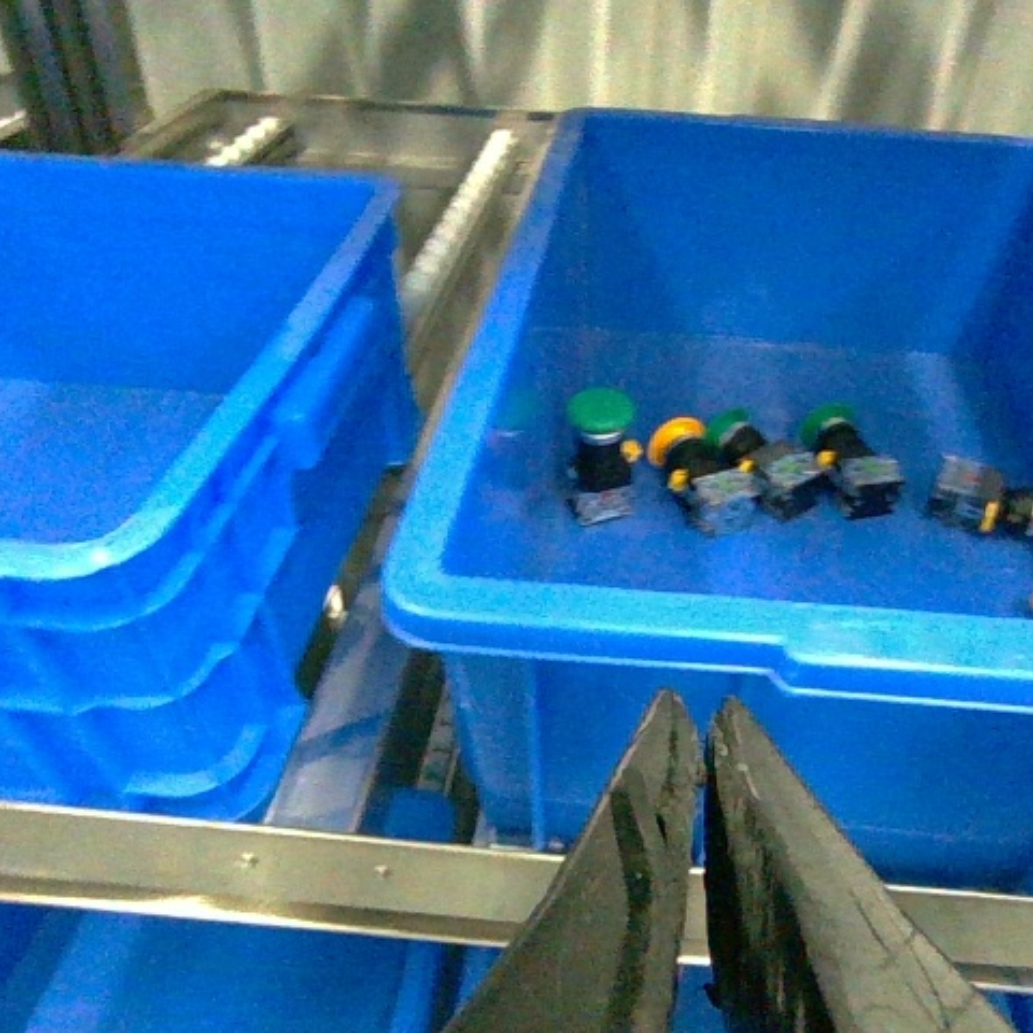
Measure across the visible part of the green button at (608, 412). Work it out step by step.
Actual size: about 3.9 cm
Opposite edges: (569, 412), (633, 412)
Apparent size = 633 - 569 = 64 px
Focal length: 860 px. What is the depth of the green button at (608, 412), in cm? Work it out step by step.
Distance = focal length * actual size / apparent size = 860 * 3.9 / 64 = 52.4 cm
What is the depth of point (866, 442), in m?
0.61
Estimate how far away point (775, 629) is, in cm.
24.9
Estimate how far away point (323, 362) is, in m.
0.39
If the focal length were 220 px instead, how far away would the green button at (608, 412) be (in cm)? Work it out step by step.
Distance = focal length * actual size / apparent size = 220 * 3.9 / 64 = 13.4 cm
